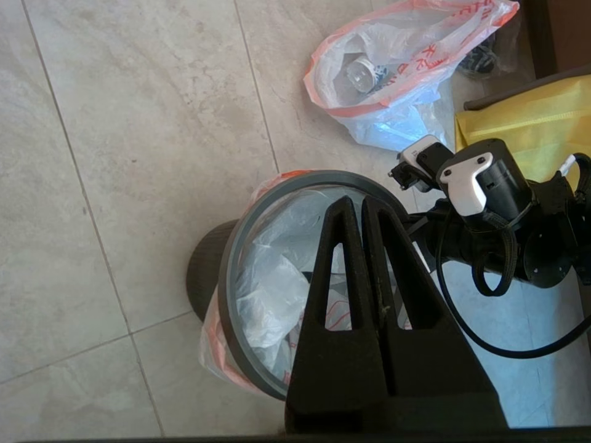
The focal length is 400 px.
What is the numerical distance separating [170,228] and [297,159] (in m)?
0.258

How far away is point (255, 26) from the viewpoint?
73.7 centimetres

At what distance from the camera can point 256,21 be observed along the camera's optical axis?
737 mm

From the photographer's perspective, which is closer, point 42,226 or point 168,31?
point 42,226

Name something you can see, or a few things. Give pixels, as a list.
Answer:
- bin [205, 279]

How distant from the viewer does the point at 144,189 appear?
643 mm

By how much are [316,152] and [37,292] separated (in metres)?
0.497

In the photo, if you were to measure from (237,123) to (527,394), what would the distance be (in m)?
1.010

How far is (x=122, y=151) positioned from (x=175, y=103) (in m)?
0.116

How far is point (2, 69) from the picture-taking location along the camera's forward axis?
22.75 inches

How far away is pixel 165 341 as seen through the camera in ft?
2.110

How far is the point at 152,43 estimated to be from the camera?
66.1 centimetres

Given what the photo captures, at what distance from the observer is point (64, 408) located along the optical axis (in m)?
0.585

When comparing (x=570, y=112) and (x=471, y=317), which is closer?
(x=570, y=112)

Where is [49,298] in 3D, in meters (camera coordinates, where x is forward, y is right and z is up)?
(0.584, -0.345, -0.109)

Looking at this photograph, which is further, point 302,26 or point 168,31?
point 302,26

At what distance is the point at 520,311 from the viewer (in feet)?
3.272

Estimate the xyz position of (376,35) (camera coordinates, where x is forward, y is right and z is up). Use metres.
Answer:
(0.711, 0.146, 0.334)
